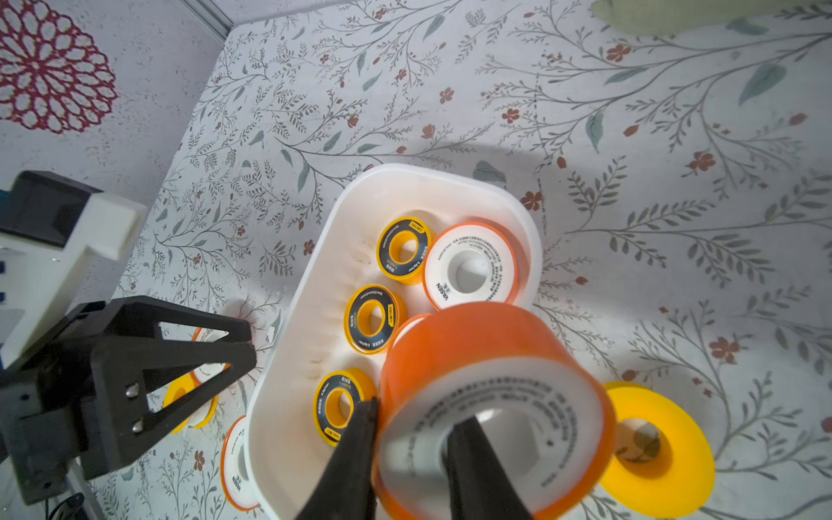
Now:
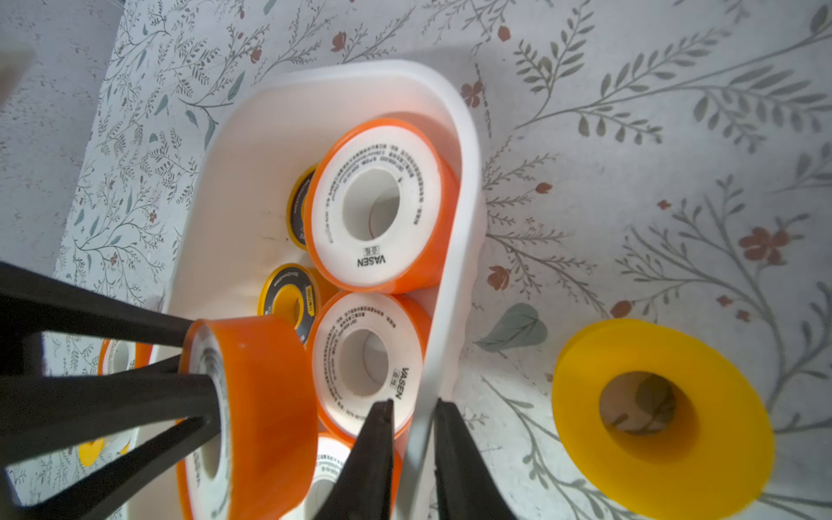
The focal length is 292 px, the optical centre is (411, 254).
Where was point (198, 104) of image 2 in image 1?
[294, 146]
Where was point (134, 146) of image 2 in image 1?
[226, 166]
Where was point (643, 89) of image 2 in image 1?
[656, 228]
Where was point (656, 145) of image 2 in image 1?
[661, 269]
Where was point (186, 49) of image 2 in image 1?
[285, 97]
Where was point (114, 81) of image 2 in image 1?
[208, 105]
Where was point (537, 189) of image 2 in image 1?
[577, 280]
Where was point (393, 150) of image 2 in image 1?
[486, 244]
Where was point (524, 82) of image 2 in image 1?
[573, 202]
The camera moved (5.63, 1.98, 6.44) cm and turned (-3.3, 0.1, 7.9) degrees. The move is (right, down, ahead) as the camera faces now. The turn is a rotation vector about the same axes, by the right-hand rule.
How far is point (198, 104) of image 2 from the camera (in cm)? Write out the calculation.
Same point in image 1: (294, 146)
Lens distortion: small, but non-square pixels can throw off triangulation
Depth by eye ≈ 31.7 cm
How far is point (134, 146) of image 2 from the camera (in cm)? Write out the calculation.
Same point in image 1: (226, 166)
Lens distortion: small
With the camera's turn undone = (226, 166) rotated by (3.3, -0.1, -7.9) degrees = (210, 174)
Disparity in x = 210 - 134 = 76 px
Pixels from centre = 210 - 411 = -201 px
Depth = (focal length · move right - pixels from centre · move ahead) / disparity = (292 · 5.63 - (-201) · 6.44) / 76 = (1643.96 - (-1294.44)) / 76 = 2938.4 / 76 = 38.7 cm
